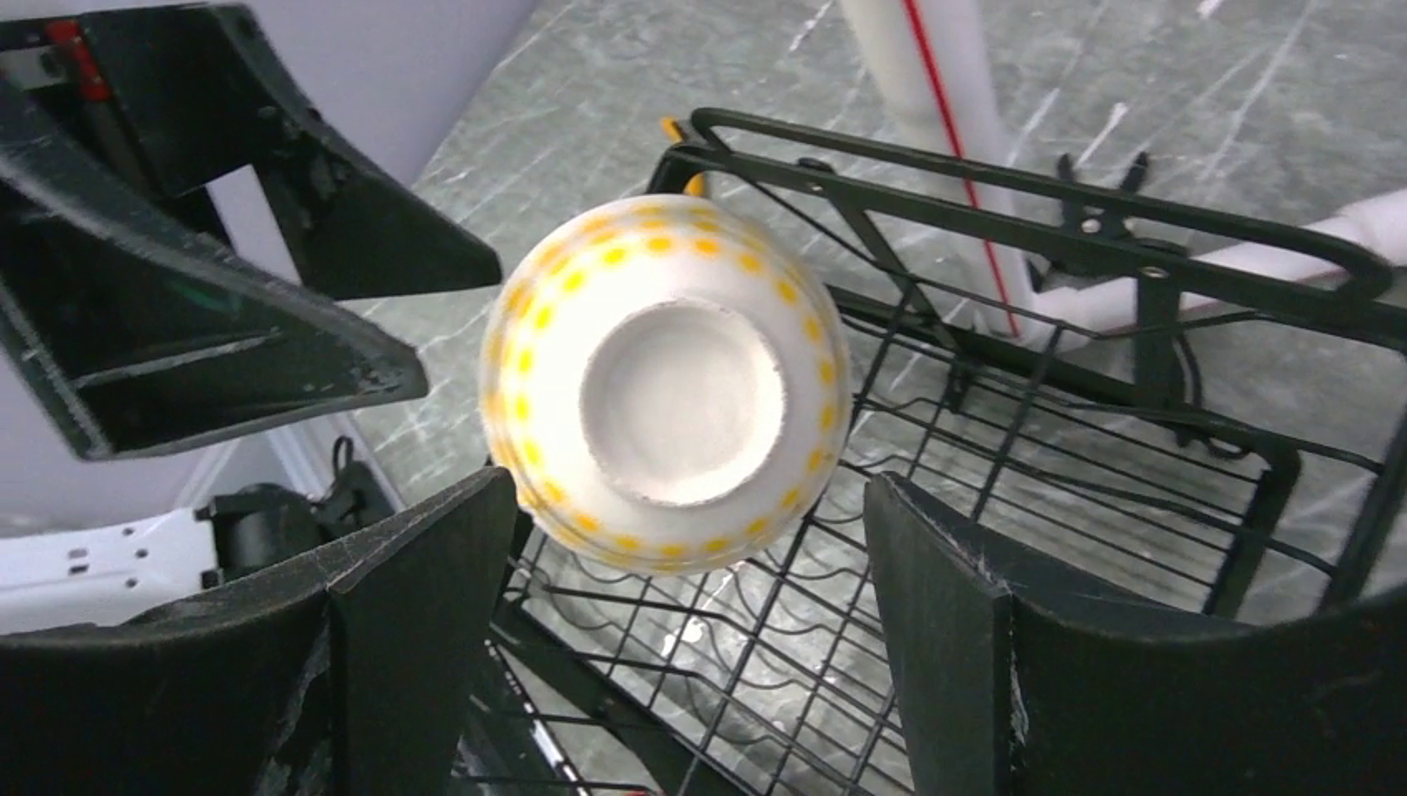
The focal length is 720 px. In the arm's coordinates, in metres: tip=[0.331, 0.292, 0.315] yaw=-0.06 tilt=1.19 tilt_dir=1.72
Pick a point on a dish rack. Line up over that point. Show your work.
Dish rack: at (715, 670)
Spot straight below the gripper: (772, 506)
Offset right in the picture ≈ -0.155 m
Offset up in the picture ≈ -0.069 m
Picture right, in the arm's axes = (cos(yaw), sin(yaw)) = (cos(-0.06), sin(-0.06)) = (0.998, -0.060)
Picture up, in the arm's axes = (-sin(yaw), cos(yaw)) = (0.060, 0.998)
Move = offset right × picture right + offset up × picture up = -0.155 × (0.998, -0.060) + (-0.069) × (0.060, 0.998) = (-0.159, -0.060) m
Target = tip + move = (0.331, 0.292) + (-0.159, -0.060) = (0.172, 0.232) m
Length of the move = √((-0.159)² + (-0.060)²) = 0.170 m
Lined up before moving (within 0.02 m)? 0.170 ≥ 0.02, so no
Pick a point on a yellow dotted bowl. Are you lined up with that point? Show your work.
Yellow dotted bowl: at (666, 364)
Spot straight below the gripper: (772, 506)
Offset right in the picture ≈ -0.015 m
Offset up in the picture ≈ 0.032 m
Picture right, in the arm's axes = (cos(yaw), sin(yaw)) = (cos(-0.06), sin(-0.06)) = (0.998, -0.060)
Picture up, in the arm's axes = (-sin(yaw), cos(yaw)) = (0.060, 0.998)
Move = offset right × picture right + offset up × picture up = -0.015 × (0.998, -0.060) + 0.032 × (0.060, 0.998) = (-0.013, 0.033) m
Target = tip + move = (0.331, 0.292) + (-0.013, 0.033) = (0.318, 0.325) m
Length of the move = √((-0.013)² + 0.033²) = 0.035 m
Lined up (within 0.02 m)? 0.035 ≥ 0.02, so no
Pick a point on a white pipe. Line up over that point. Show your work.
White pipe: at (921, 40)
Spot straight below the gripper: (772, 506)
Offset right in the picture ≈ 0.054 m
Offset up in the picture ≈ 0.085 m
Picture right, in the arm's axes = (cos(yaw), sin(yaw)) = (cos(-0.06), sin(-0.06)) = (0.998, -0.060)
Picture up, in the arm's axes = (-sin(yaw), cos(yaw)) = (0.060, 0.998)
Move = offset right × picture right + offset up × picture up = 0.054 × (0.998, -0.060) + 0.085 × (0.060, 0.998) = (0.059, 0.082) m
Target = tip + move = (0.331, 0.292) + (0.059, 0.082) = (0.390, 0.374) m
Length of the move = √(0.059² + 0.082²) = 0.101 m
Lined up before moving (within 0.02 m)? 0.101 ≥ 0.02, so no
